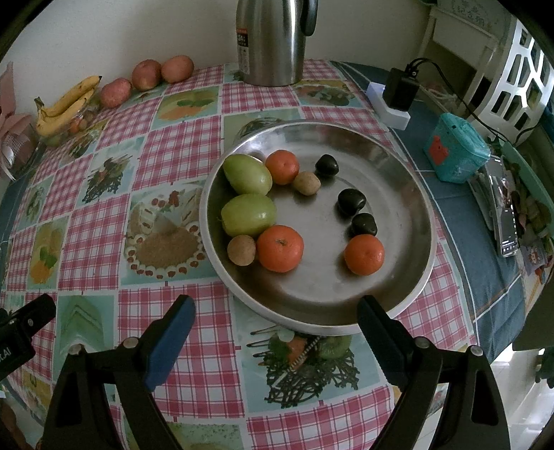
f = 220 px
Can you see whether pixel column 398, row 299 or the round metal plate at column 400, row 192 is farther from the camera?
Answer: the round metal plate at column 400, row 192
Calculate the distance from pixel column 319, row 315 to the charger at column 397, row 96. A rough figure will do.
Answer: 328mm
In this picture, how far from the camera is the charger at column 397, row 96? A rough figure will do.
Answer: 260mm
